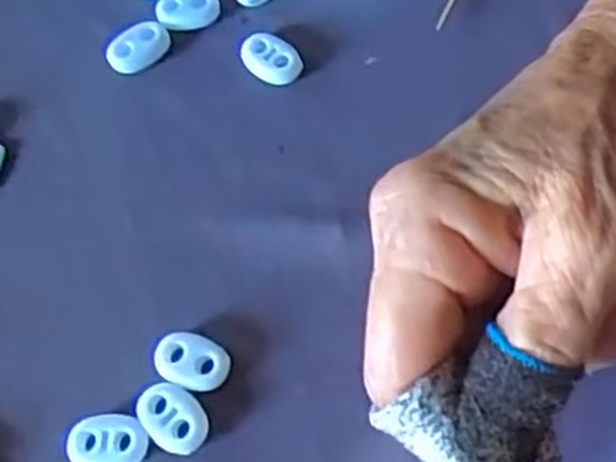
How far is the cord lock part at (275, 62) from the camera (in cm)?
28.9
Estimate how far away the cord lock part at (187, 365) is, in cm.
24.8
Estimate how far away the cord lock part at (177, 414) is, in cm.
24.0
